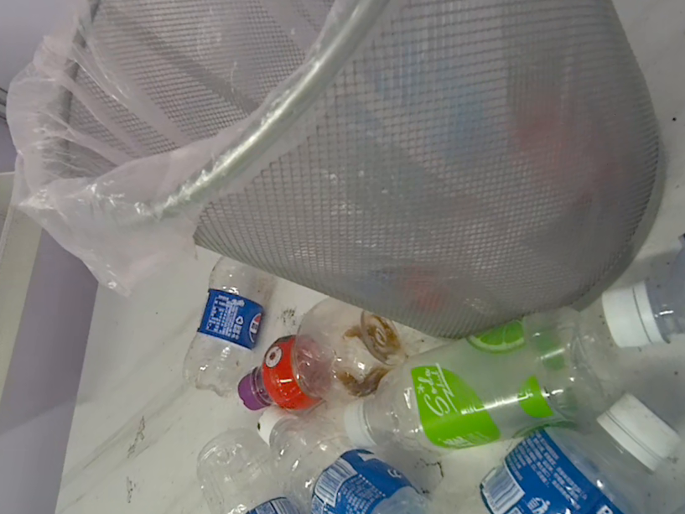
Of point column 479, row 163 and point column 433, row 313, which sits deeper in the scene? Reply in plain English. In terms of distance to the camera, between point column 479, row 163 and point column 433, row 313 the larger belongs to point column 433, row 313.
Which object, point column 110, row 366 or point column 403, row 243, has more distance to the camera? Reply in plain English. In terms of distance to the camera, between point column 110, row 366 and point column 403, row 243 the larger belongs to point column 110, row 366.
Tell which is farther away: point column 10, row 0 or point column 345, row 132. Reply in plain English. Comparing how far point column 10, row 0 and point column 345, row 132 are from the camera, the farther is point column 10, row 0.
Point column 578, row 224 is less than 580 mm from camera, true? Yes
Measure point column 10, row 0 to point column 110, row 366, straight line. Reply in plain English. The vector from point column 10, row 0 to point column 110, row 366 has a length of 451 mm.
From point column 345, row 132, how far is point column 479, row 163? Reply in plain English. Measured point to point, point column 345, row 132 and point column 479, row 163 are 75 mm apart.
